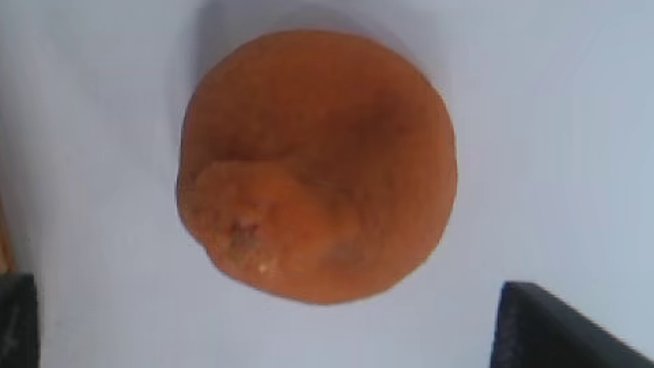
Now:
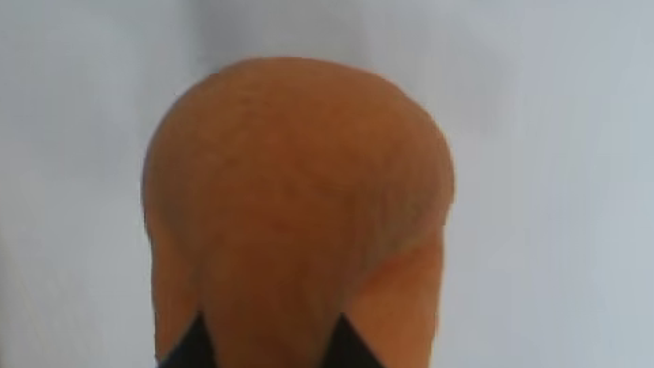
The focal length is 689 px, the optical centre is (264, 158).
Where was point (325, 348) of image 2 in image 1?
on the gripper
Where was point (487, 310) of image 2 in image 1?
[478, 236]
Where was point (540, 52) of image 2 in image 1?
[525, 19]
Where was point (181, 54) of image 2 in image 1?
[236, 19]
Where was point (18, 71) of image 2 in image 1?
[99, 31]
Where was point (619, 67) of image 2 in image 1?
[586, 32]
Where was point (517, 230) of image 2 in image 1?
[504, 167]
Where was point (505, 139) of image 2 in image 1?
[496, 90]
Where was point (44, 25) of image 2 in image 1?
out of view
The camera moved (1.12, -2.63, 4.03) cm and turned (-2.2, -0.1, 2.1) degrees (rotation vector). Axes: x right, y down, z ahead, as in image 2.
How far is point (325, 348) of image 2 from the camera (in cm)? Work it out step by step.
Same point in image 1: it moves with the camera, so can't triangulate
Estimated depth ≈ 9.2 cm
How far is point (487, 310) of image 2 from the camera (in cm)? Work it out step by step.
Same point in image 1: (478, 236)
Lens distortion: small
With the camera's turn undone = (478, 236) rotated by (2.2, 0.1, -2.1) degrees = (481, 201)
Disparity in y = 201 - 310 = -109 px
Pixels from centre = 201 - 158 = 43 px
Depth = (focal length × move down - pixels from centre × move ahead) / disparity = (689 × (-2.63) - 43 × 4.03) / (-109) = (-1812.07 - 173.29) / (-109) = -1985.36 / (-109) = 18.2 cm
